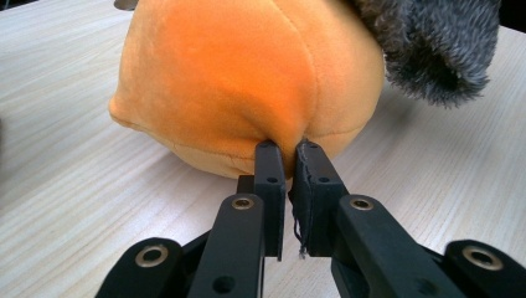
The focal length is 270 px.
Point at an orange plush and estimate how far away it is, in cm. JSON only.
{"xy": [251, 71], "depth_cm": 9.0}
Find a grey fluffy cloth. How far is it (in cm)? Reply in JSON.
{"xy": [436, 34], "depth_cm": 12.3}
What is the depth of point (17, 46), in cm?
25.9
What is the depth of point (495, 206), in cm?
16.0
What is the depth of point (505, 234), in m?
0.150
